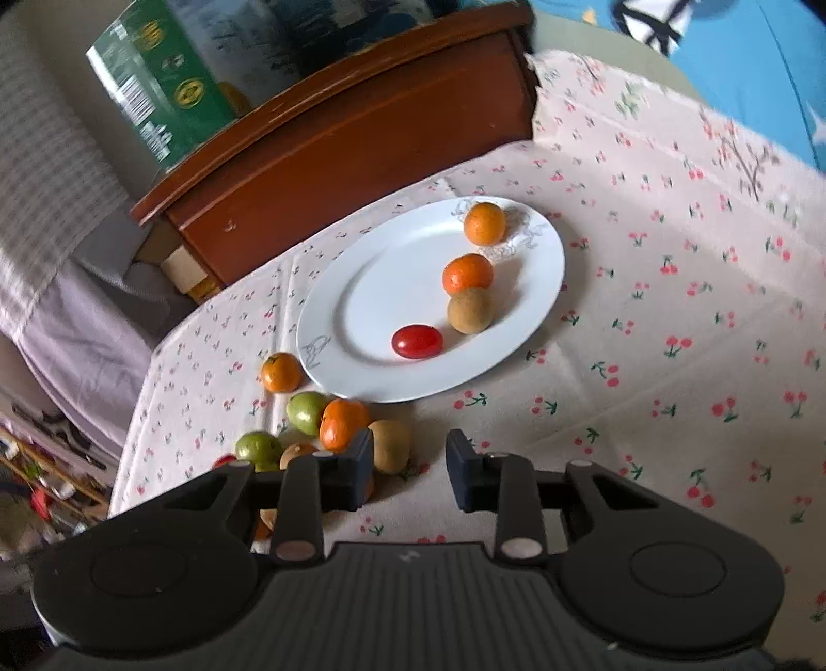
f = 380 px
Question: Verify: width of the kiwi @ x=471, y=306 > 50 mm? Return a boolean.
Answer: false

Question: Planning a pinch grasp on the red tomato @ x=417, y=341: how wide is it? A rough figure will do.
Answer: 20 mm

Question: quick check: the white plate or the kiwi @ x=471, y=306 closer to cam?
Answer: the kiwi

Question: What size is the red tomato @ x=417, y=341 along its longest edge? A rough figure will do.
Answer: 31 mm

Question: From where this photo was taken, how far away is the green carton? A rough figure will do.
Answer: 276 mm

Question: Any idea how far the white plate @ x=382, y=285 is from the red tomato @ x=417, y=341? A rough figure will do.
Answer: 93 mm

